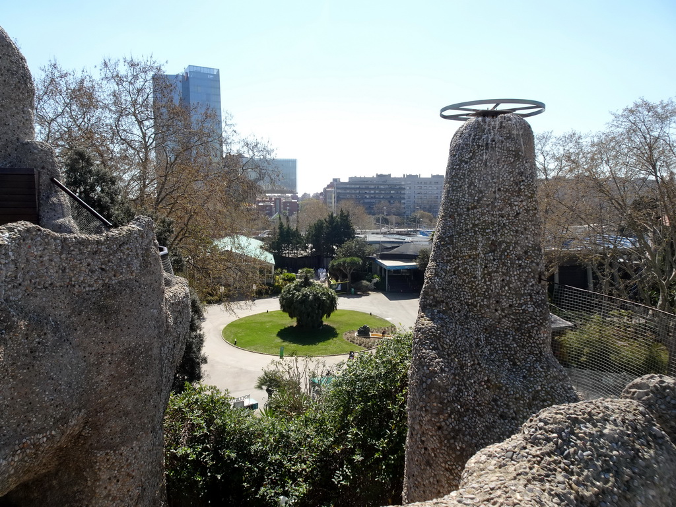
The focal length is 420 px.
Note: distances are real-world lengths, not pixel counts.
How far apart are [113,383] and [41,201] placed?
3.64 m

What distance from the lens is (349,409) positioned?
8938 millimetres

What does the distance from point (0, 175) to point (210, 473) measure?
6.03m

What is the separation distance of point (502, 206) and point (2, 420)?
6.78m

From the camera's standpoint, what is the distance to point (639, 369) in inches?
320

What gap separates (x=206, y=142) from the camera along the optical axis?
19438 millimetres

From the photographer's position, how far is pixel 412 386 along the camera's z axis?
6648 millimetres

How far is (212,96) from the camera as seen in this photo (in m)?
63.4

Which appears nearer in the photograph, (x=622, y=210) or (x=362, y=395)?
(x=362, y=395)

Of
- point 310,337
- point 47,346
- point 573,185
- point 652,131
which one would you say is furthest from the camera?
point 310,337

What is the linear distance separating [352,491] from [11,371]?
6.30 metres

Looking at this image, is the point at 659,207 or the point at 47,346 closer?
the point at 47,346

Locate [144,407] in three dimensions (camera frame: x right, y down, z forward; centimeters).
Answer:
(-251, 200, 549)

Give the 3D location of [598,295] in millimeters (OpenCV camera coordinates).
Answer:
(5529, 890, 9000)

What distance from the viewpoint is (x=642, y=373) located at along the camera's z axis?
798 centimetres

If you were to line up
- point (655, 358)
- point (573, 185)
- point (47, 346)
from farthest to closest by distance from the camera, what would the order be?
point (573, 185) > point (655, 358) > point (47, 346)

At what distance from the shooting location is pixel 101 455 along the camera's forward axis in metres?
5.10

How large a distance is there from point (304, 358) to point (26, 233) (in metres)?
15.7

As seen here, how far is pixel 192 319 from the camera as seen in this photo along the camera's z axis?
13922mm

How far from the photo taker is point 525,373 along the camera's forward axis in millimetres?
6441

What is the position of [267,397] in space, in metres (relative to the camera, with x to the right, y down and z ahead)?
(-2.53, 5.18, 15.23)

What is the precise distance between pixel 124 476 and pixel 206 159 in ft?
54.7
